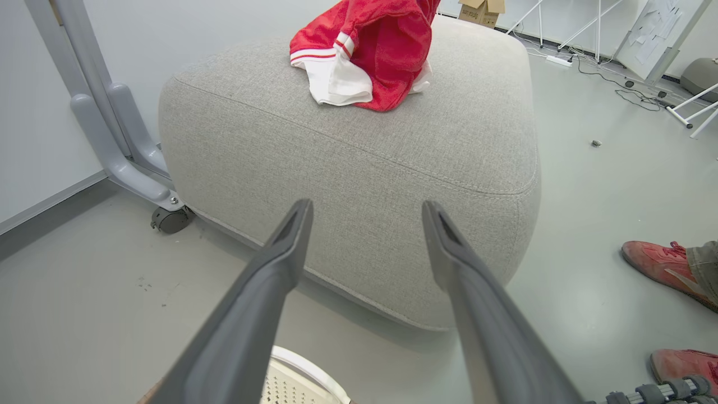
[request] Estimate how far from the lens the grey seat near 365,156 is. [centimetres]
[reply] 29.6 cm
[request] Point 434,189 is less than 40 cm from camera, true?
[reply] yes
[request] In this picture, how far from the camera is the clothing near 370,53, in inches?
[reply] 12.1 in
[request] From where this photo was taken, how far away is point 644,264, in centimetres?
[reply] 63.5 cm
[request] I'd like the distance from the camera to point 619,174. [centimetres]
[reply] 103.4 cm
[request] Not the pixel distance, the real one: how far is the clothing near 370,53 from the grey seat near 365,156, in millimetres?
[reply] 119 mm
